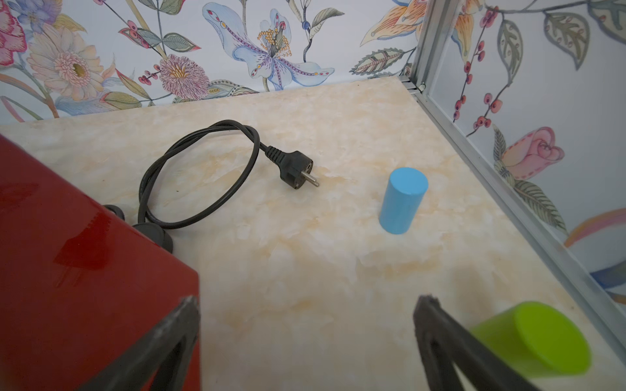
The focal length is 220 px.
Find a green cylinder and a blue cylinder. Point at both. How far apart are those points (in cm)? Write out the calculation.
Green cylinder: at (536, 338), depth ~ 10.8 cm
Blue cylinder: at (404, 200), depth ~ 17.9 cm
Offset in the image plane ~ 6.9 cm
Depth offset = 17.9 - 10.8 = 7.1 cm
Straight-line distance = sqrt(offset in the image plane**2 + depth offset**2) = sqrt(6.9**2 + 7.1**2) = 9.9 cm
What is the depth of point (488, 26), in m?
0.303
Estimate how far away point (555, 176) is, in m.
0.241
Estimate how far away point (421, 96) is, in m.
0.404
